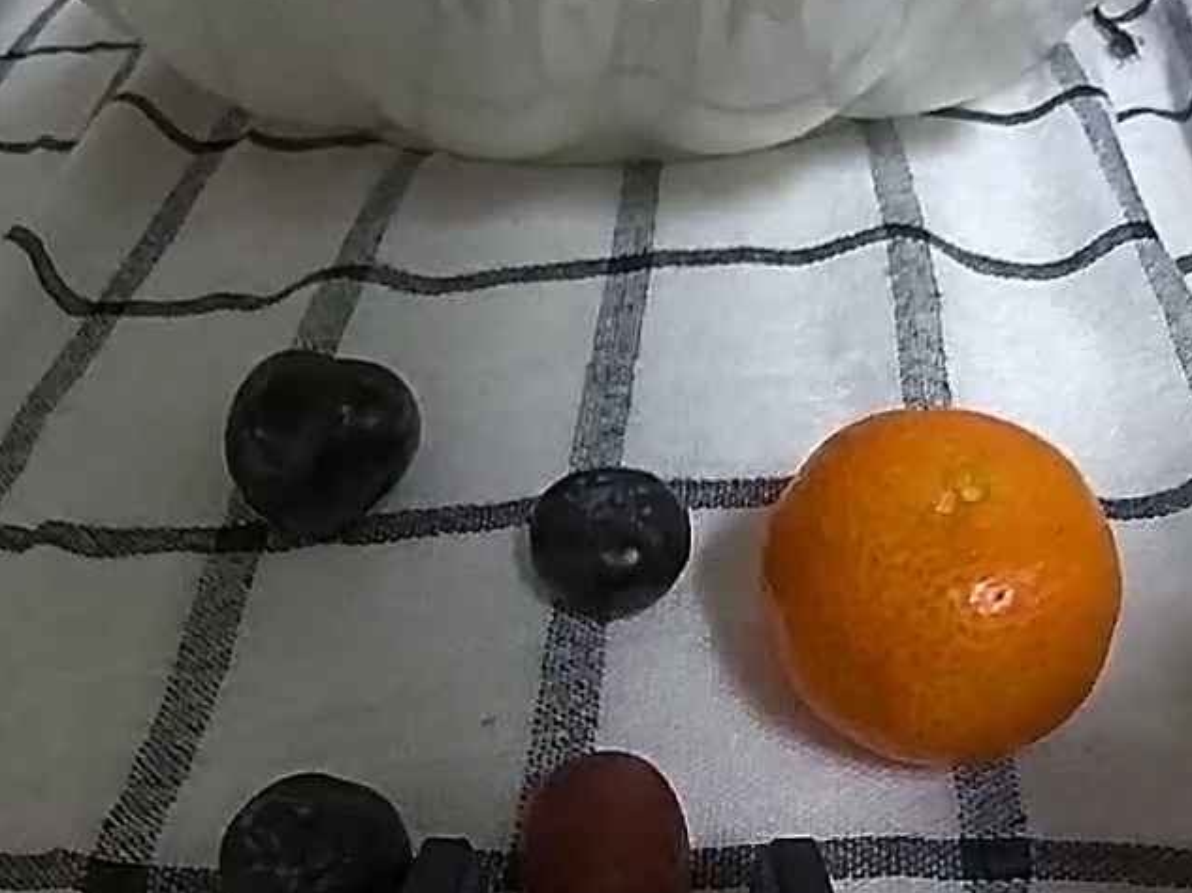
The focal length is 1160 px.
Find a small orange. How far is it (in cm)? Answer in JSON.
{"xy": [936, 558], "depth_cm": 12.6}
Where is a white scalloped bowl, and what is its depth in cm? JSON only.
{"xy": [477, 21], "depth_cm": 16.6}
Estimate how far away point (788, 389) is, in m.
0.190
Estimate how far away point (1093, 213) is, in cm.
21.4
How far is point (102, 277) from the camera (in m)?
0.218
